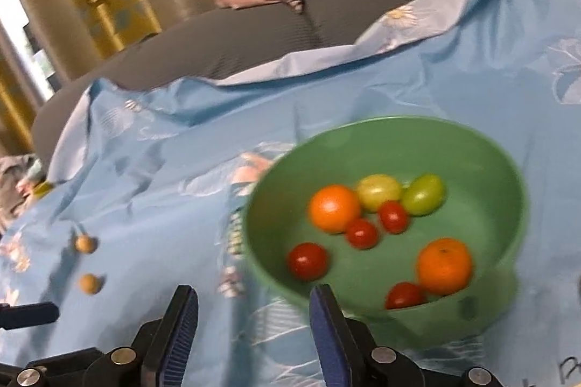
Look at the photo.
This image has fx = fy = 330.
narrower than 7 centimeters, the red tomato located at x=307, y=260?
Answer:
yes
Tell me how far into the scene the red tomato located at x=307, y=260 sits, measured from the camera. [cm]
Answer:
25.5 centimeters
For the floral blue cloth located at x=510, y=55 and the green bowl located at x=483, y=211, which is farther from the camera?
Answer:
the floral blue cloth
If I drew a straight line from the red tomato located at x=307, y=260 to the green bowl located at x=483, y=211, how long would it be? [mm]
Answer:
154 millimeters
